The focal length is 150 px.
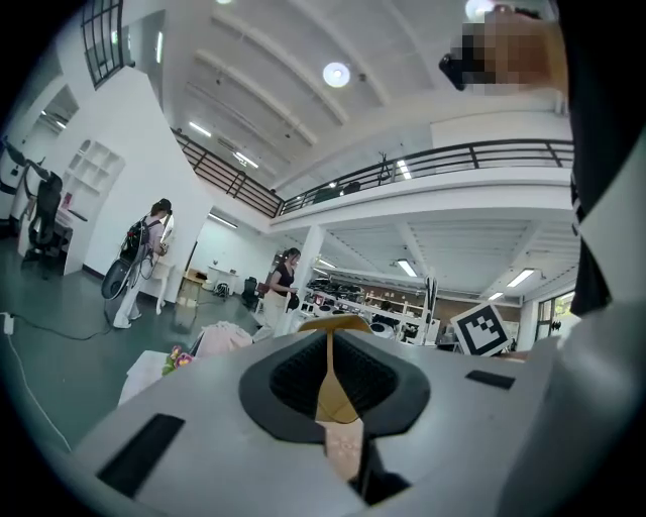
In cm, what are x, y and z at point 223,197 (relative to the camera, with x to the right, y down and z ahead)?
(-287.4, -167.1, 369.6)

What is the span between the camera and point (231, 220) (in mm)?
4699

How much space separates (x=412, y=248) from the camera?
2818 mm

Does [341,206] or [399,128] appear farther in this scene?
[399,128]

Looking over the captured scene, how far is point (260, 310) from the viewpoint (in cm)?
404.6

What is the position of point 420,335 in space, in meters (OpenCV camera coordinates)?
(0.905, 0.757, 1.214)

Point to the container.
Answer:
(328, 323)

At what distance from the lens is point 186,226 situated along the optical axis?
81.46 inches

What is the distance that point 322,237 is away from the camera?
9.728 feet

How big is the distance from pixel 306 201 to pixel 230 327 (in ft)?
13.02

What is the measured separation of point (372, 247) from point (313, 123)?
480.0 centimetres

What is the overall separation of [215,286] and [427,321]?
17.728 ft

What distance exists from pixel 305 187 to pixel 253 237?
3738mm

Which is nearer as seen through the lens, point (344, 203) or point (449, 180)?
point (449, 180)

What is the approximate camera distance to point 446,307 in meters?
4.86

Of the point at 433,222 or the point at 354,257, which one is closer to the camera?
the point at 433,222

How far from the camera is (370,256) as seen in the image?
184.95 inches

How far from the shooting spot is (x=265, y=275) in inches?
224.75
